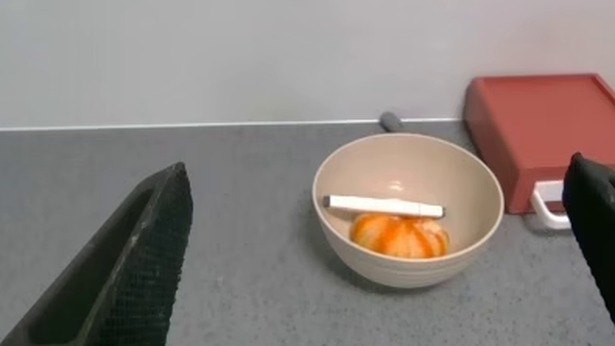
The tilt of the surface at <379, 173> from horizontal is 68°.
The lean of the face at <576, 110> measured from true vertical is 90°.
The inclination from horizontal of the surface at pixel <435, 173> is 71°.
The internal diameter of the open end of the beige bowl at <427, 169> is 0.188 metres.
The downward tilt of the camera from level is 40°.
